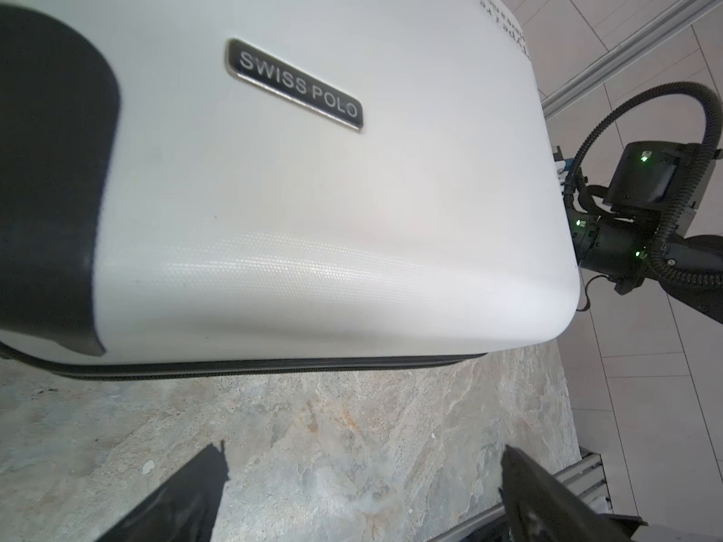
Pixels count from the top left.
depth at pixel 701,262 ... 275 millimeters
the white shell at 295,211 distance from lens ... 111 millimeters
closer: pixel 388,525 or pixel 151,139 ... pixel 151,139
pixel 373,105 depth value ... 148 millimeters
lens-to-pixel 520,88 distance ... 247 millimeters
farther of pixel 145,413 and pixel 432,59 ... pixel 145,413
